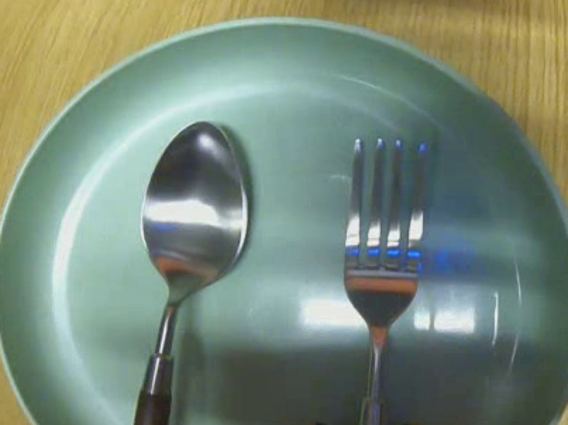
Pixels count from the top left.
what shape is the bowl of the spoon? oval, like an egg
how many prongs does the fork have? four prongs
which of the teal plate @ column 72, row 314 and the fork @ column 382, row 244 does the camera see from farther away the teal plate
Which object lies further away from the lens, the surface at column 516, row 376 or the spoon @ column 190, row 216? the spoon @ column 190, row 216
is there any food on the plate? no, there's no food on it.
